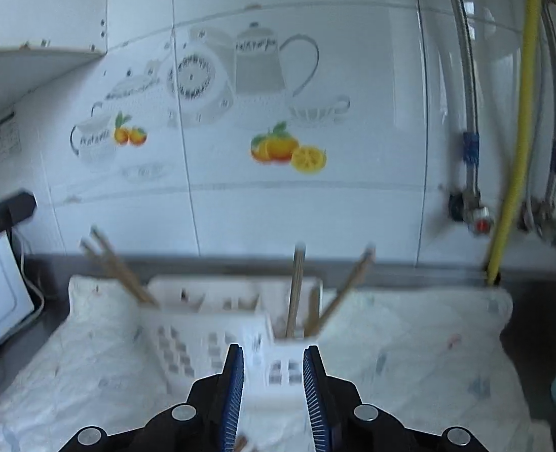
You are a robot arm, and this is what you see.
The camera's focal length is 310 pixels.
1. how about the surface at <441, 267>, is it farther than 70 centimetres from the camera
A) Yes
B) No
B
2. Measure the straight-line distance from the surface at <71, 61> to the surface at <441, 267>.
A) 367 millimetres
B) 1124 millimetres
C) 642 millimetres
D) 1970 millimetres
C
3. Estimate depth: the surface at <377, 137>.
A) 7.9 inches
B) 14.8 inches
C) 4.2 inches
B
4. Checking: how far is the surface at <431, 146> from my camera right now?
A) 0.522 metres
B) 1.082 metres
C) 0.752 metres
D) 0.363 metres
D
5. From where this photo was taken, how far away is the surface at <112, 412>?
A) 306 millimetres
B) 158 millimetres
A
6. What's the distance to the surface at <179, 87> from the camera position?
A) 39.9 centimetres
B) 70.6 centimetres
A
